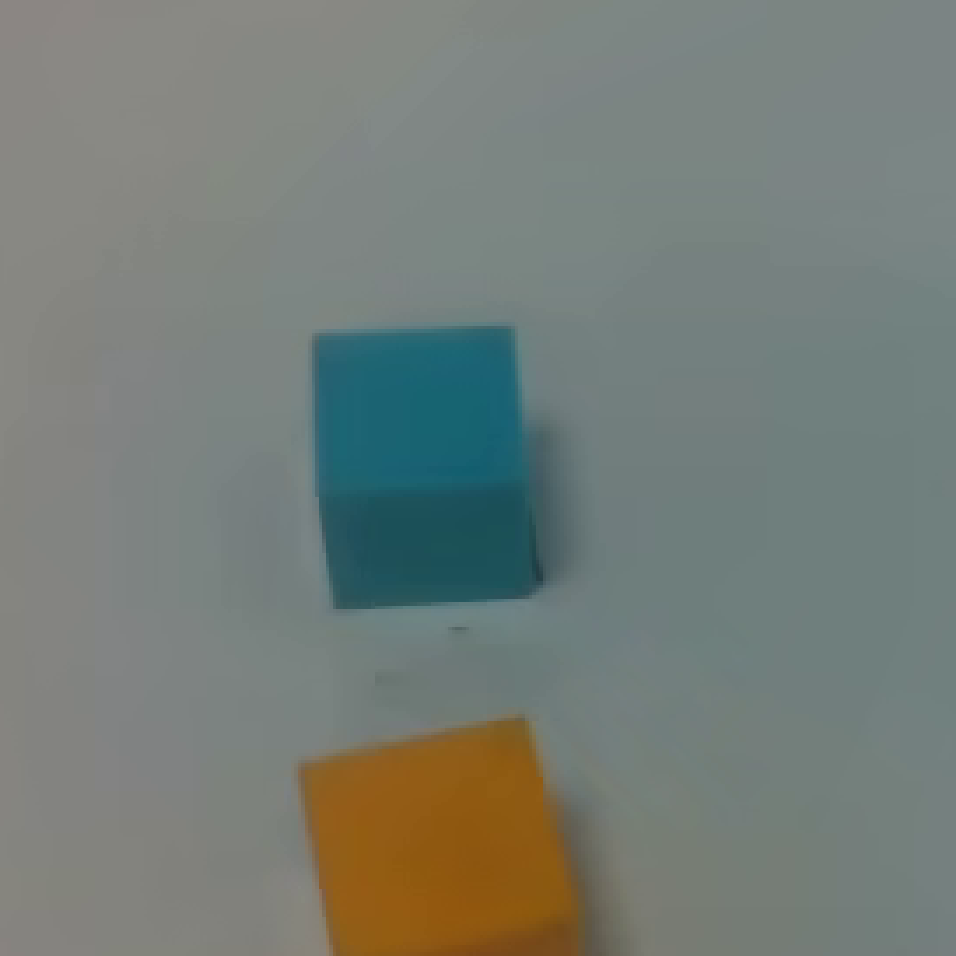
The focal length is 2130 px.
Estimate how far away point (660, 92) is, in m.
0.546
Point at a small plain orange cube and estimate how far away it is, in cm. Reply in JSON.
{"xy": [453, 905], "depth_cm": 35.3}
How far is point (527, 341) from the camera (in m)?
0.490
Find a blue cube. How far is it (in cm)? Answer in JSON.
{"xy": [421, 428], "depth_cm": 41.8}
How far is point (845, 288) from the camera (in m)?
0.509
